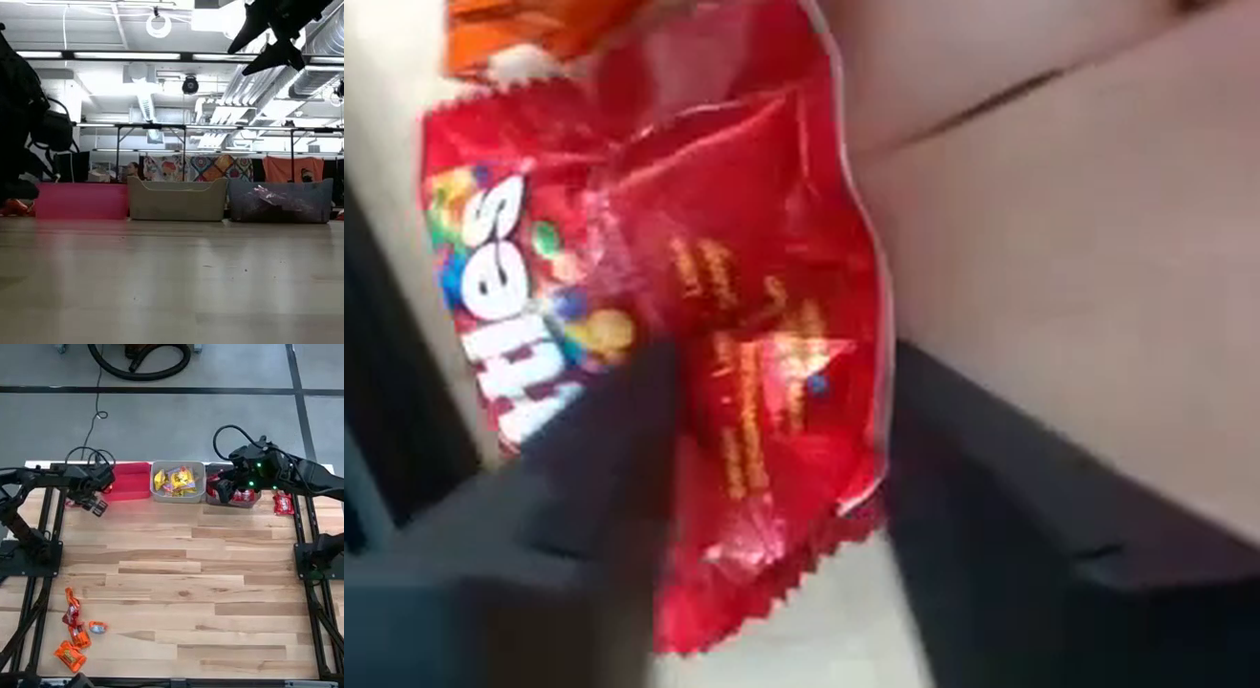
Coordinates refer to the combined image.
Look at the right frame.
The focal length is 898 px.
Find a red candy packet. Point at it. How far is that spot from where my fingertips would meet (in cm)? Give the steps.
Where the fingertips would meet: pixel (786, 385), depth ≈ 11.0 cm
Red candy packet: pixel (698, 316), depth ≈ 8.8 cm
Forward = object depth − fingertip depth = 8.8 − 11.0 = -2.2 cm
Right of the fingertips ≈ -1.1 cm
Down from the fingertips ≈ -1.0 cm
Total distance = √(forward² + right² + down²) = √((-2.2)² + (-1.1)² + (-1.0)²) = 2.7 cm
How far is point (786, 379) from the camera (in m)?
0.087
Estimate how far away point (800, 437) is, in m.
0.087
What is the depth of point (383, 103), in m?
0.120
